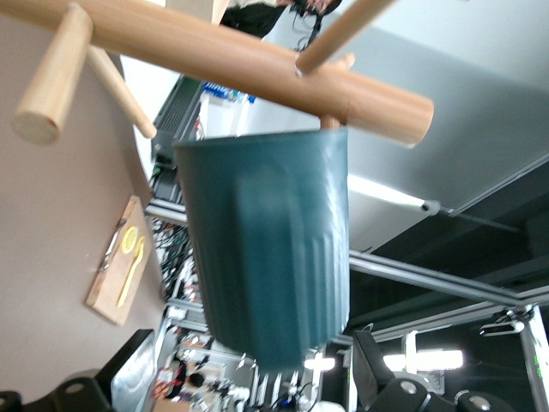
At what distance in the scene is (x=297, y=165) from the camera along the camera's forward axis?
0.392 ft

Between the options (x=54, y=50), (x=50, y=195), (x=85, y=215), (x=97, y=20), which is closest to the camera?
(x=54, y=50)

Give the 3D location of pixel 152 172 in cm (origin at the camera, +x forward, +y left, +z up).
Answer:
(85.3, 32.1, 9.5)

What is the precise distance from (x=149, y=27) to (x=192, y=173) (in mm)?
61

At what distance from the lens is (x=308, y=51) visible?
5.30 inches

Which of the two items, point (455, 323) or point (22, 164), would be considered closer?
point (22, 164)

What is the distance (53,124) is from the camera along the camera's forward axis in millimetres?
78

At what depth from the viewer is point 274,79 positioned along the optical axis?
13.8 cm

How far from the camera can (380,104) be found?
0.475 feet

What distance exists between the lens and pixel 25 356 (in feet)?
1.449

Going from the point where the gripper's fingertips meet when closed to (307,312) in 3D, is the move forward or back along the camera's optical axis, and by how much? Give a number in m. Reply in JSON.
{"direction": "back", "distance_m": 0.030}

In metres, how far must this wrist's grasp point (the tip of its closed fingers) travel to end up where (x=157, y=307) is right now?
1.560

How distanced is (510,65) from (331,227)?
9.219ft

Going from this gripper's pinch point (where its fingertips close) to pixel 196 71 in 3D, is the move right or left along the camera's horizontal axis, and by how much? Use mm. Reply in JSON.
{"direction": "left", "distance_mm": 24}

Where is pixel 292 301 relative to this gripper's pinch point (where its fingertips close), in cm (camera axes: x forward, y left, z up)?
(-3.3, -1.6, 2.6)

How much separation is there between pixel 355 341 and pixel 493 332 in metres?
1.101

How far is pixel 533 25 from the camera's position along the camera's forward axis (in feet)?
6.609

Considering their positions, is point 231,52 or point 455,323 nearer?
point 231,52

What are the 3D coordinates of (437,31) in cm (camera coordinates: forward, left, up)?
(210.6, -102.2, 114.1)

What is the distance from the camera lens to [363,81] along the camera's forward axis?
14.4cm

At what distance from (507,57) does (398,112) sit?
2.712 m

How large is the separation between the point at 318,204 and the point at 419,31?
246.8cm

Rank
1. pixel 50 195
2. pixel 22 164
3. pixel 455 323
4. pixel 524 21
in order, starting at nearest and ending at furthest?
1. pixel 22 164
2. pixel 50 195
3. pixel 455 323
4. pixel 524 21

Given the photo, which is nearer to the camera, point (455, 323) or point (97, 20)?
point (97, 20)

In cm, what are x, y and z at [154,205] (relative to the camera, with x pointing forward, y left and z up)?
(85.2, 31.4, 1.1)

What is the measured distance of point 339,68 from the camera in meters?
0.144

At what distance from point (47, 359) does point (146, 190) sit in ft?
1.389
